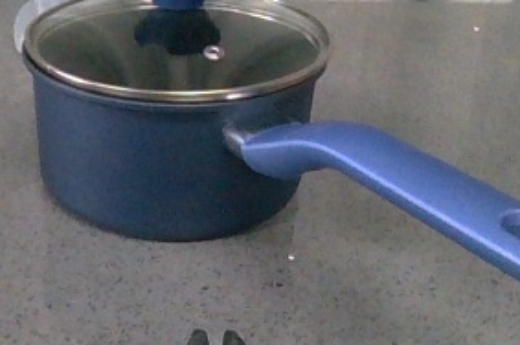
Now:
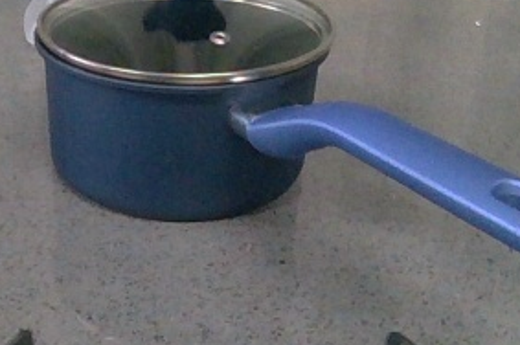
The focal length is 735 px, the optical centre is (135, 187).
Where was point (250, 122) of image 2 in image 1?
[246, 141]
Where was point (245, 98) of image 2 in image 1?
[240, 115]
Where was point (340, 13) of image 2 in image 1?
[336, 19]
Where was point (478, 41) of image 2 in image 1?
[477, 47]
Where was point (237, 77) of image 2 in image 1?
[232, 95]
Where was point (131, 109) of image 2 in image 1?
[122, 127]
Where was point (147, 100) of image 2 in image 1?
[139, 117]
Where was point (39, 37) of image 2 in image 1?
[27, 52]
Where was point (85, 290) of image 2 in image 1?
[75, 317]
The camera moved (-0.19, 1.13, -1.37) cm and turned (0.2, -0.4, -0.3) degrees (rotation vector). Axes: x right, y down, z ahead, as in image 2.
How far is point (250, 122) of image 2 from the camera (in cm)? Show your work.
In image 1: (246, 141)
Lens distortion: small
With the camera's turn undone = (246, 141) rotated by (-0.2, 0.4, 0.3) degrees = (251, 144)
Parallax in y = 144 − 122 = 22 px
Pixels from centre = 144 − 187 = -43 px
Depth = (focal length × move down − pixels from centre × move ahead) ÷ parallax = (735 × 1.13 − (-43) × (-1.37)) ÷ 22 = (830.55 − 58.91) ÷ 22 = 771.64 ÷ 22 = 35.1 cm
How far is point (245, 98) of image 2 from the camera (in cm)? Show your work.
In image 1: (240, 115)
Lens distortion: small
With the camera's turn undone = (240, 115) rotated by (-0.2, 0.4, 0.3) degrees = (246, 118)
Parallax in y = 118 − 98 = 20 px
Pixels from centre = 118 − 187 = -69 px
Depth = (focal length × move down − pixels from centre × move ahead) ÷ parallax = (735 × 1.13 − (-69) × (-1.37)) ÷ 20 = (830.55 − 94.53) ÷ 20 = 736.02 ÷ 20 = 36.8 cm
